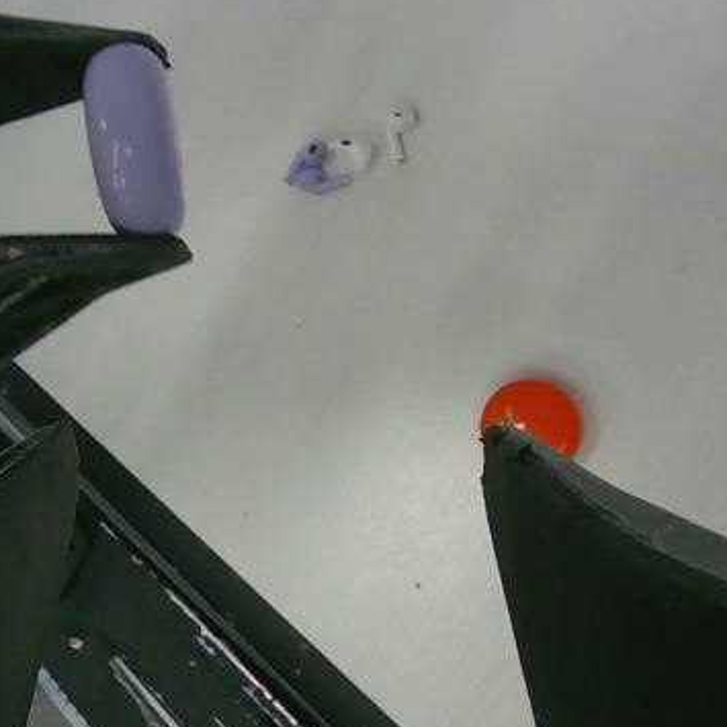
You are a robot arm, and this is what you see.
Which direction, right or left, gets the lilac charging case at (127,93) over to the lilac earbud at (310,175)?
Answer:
Right
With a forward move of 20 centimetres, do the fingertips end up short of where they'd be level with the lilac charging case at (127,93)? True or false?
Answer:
False
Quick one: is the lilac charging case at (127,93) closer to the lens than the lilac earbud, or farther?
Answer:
Closer
